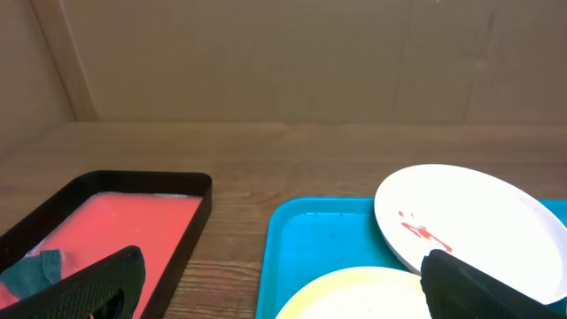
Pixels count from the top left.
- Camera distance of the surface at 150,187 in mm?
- I'd say 391 millimetres.
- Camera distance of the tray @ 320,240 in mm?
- I'd say 319 millimetres.
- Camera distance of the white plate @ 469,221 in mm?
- I'd say 325 millimetres.
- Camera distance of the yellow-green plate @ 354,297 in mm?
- I'd say 252 millimetres.
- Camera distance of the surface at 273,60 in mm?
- I'd say 574 millimetres.
